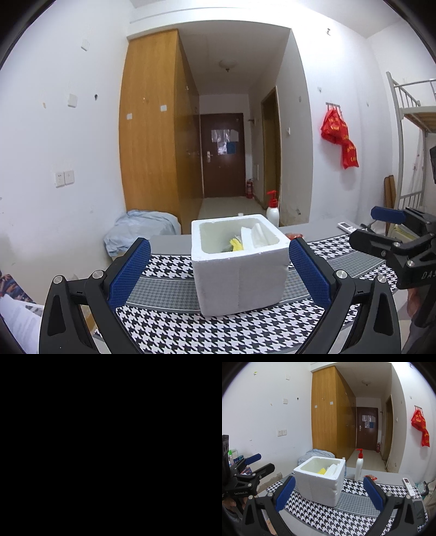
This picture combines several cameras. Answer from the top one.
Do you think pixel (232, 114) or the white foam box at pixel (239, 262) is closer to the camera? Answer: white foam box at pixel (239, 262)
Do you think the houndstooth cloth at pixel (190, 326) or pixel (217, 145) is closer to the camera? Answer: houndstooth cloth at pixel (190, 326)
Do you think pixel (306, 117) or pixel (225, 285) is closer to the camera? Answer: pixel (225, 285)
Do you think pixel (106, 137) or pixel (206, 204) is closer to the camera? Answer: pixel (106, 137)
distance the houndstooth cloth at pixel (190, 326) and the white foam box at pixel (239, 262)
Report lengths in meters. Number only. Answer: 0.18
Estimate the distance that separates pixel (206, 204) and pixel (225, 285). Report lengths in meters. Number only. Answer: 3.39
